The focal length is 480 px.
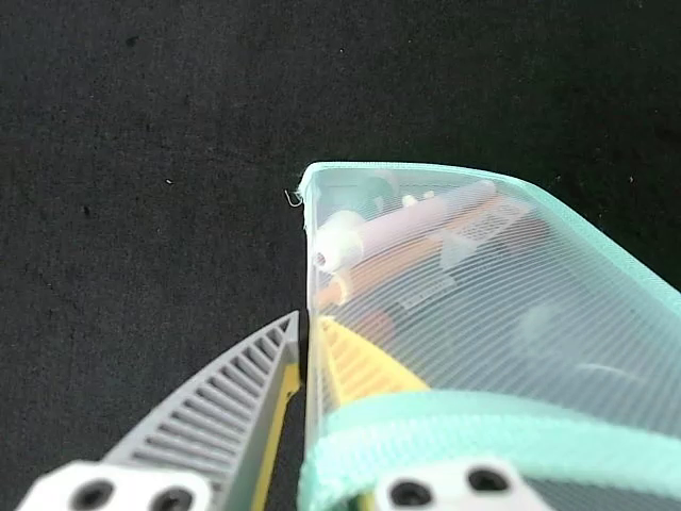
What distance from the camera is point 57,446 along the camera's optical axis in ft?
0.853

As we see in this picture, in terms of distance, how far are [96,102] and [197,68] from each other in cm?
5.1

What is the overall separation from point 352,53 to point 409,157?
0.180 ft

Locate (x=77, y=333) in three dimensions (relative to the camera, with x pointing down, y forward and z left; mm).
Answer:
(43, 249, 129)

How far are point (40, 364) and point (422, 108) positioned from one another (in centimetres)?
23.2

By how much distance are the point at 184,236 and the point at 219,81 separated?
0.077 m

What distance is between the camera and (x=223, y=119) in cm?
23.1

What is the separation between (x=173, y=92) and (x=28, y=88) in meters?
0.068

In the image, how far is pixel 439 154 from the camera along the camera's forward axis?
0.775ft

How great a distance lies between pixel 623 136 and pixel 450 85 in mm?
89

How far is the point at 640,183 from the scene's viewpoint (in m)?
0.241

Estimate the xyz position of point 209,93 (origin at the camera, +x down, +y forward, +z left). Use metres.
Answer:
(-0.074, 0.229, 0.057)

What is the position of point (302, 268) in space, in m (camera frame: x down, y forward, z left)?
(0.010, 0.247, 0.014)

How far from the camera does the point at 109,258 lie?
9.55 inches

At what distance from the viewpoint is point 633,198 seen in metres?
0.242

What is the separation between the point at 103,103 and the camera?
0.753ft

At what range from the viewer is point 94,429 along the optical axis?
0.258 meters

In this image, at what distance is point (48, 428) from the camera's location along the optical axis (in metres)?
0.258
